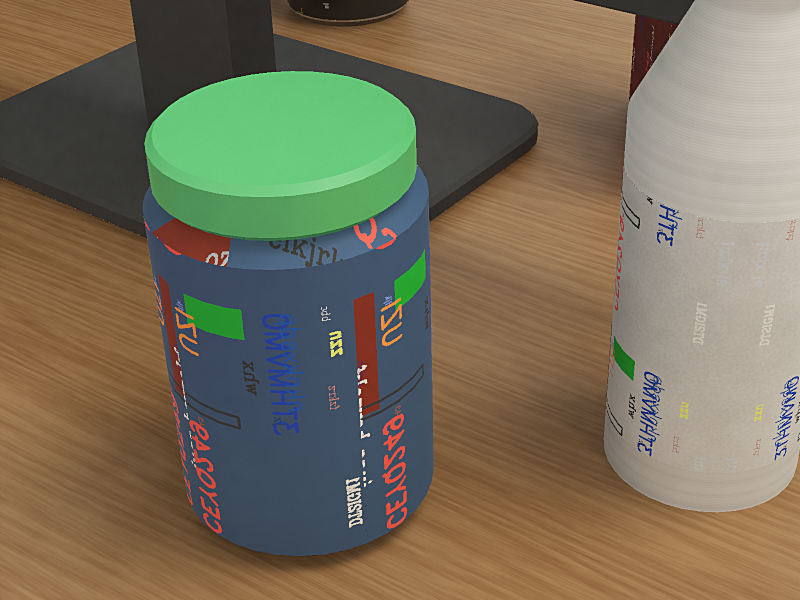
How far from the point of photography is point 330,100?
344 millimetres

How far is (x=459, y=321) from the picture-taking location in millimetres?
468

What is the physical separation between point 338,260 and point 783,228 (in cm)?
11.2

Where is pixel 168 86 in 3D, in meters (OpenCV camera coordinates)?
(-0.097, -0.089, 0.554)

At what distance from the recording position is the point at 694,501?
0.383 metres

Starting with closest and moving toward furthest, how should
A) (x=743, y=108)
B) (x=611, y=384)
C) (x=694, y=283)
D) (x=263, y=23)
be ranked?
(x=743, y=108)
(x=694, y=283)
(x=611, y=384)
(x=263, y=23)

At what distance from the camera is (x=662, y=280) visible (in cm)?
35.0

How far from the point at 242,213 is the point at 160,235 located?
2.9 cm

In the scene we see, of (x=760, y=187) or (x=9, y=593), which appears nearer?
(x=760, y=187)

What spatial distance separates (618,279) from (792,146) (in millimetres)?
68

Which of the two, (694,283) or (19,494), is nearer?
(694,283)

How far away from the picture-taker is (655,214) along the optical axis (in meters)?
0.342

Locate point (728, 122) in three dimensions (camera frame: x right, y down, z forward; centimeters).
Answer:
(7.9, -4.3, 32.1)

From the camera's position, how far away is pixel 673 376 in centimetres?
36.2

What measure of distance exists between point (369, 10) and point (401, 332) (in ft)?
1.259

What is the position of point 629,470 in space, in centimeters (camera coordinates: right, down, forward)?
(6.8, 5.0, 39.2)

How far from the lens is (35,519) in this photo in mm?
389

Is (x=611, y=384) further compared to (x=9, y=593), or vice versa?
(x=611, y=384)

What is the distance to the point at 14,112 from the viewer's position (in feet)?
1.961

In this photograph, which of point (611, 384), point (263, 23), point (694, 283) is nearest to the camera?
point (694, 283)

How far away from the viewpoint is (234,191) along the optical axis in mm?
307

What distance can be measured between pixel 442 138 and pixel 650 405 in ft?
0.726

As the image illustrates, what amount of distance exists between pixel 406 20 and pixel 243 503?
0.401 m
